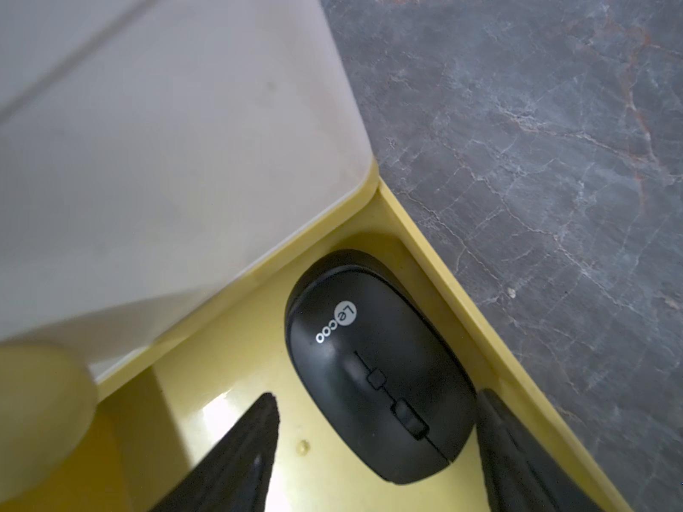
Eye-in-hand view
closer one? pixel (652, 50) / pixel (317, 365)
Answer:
That's pixel (317, 365).
